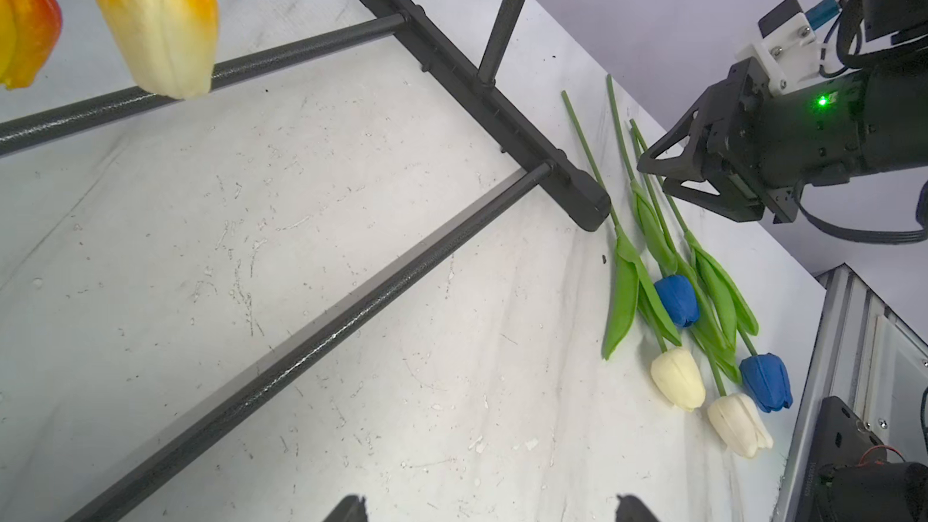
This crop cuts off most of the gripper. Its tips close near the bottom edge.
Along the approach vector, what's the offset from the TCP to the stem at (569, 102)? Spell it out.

Four hundred eleven millimetres.

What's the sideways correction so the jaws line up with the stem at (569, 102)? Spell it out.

Eighty-one millimetres to the right.

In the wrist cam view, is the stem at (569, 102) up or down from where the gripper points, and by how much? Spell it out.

Sixty-eight millimetres up.

